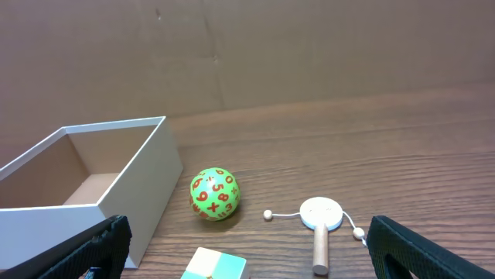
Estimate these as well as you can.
Question: Should the robot shift its gripper right or left to close the space between the gripper and the green numbered ball?
Answer: left

Question: Is the cube at x=213, y=264 or the little rattle drum located closer to the gripper's fingertips?
Answer: cube

Question: Toward the green numbered ball, does the cube at x=213, y=264 need to move up or down in the image?
Answer: up

